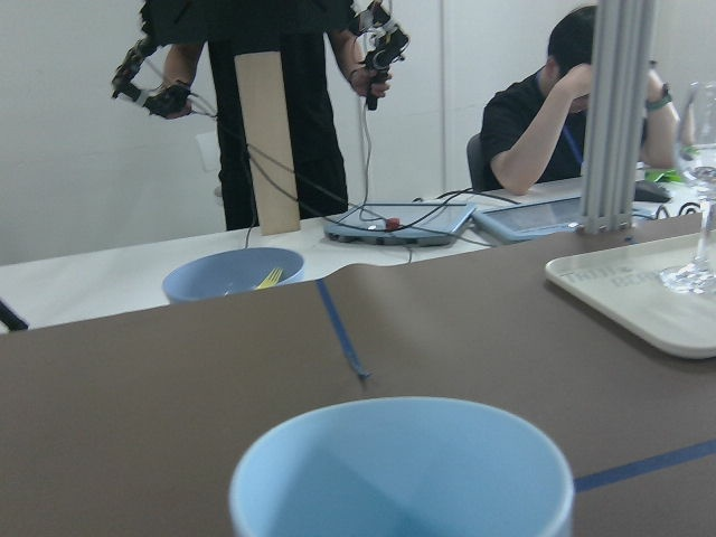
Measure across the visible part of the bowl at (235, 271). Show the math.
True size: about 19.8 cm
Opposite edges: (163, 284), (303, 259)
Apparent size = sqrt((303 - 163)^2 + (284 - 259)^2) = 142 px
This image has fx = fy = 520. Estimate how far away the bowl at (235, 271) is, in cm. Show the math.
Depth = focal length * true size / apparent size = 520 * 19.8 / 142 = 72.5 cm
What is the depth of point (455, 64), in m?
2.51
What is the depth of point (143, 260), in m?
1.12
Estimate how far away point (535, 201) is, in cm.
118.1
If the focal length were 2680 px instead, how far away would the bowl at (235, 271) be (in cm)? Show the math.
Depth = focal length * true size / apparent size = 2680 * 19.8 / 142 = 373.7 cm
